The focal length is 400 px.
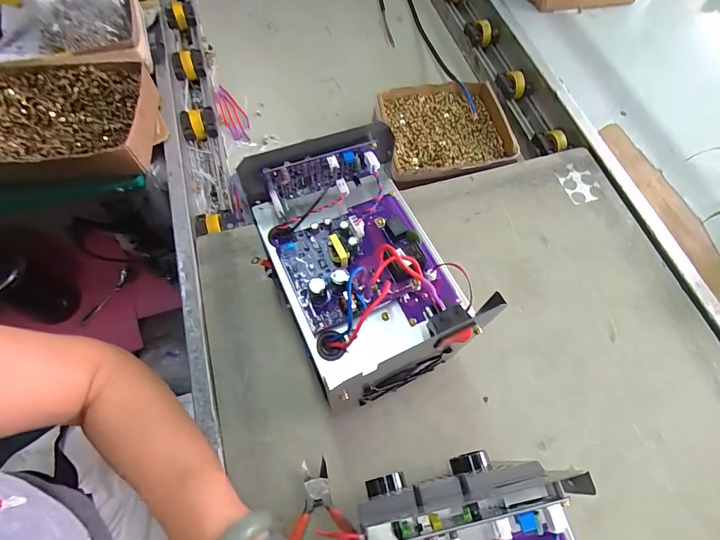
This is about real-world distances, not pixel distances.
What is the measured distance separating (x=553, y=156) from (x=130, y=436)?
0.635 meters

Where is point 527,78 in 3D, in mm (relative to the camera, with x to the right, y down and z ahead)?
(300, -342, 711)

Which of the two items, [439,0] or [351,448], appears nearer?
[351,448]

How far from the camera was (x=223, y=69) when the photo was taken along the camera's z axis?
3.310 feet

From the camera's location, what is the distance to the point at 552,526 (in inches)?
10.11

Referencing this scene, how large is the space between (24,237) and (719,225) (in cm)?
114.9

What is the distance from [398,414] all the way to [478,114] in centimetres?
53.2

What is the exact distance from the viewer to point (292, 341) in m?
0.486

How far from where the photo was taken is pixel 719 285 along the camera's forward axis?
516 mm

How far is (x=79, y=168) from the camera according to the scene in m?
0.550

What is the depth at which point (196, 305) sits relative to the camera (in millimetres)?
498

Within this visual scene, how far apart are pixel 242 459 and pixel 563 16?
921mm

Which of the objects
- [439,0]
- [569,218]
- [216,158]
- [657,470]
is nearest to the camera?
[657,470]

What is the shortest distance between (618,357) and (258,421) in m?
0.429

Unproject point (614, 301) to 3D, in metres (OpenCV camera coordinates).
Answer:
(0.325, 0.040, 0.509)

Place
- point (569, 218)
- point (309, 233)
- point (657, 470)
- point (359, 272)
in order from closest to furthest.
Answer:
point (359, 272) < point (309, 233) < point (657, 470) < point (569, 218)

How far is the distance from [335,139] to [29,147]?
457 millimetres

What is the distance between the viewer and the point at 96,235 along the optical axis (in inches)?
32.61

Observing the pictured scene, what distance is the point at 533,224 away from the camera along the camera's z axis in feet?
1.837

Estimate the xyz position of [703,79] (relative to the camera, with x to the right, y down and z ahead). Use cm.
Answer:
(96.9, -53.8, 111.5)

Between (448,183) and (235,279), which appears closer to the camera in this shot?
(235,279)

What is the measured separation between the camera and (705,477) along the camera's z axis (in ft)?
1.396

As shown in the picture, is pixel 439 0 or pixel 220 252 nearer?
pixel 220 252
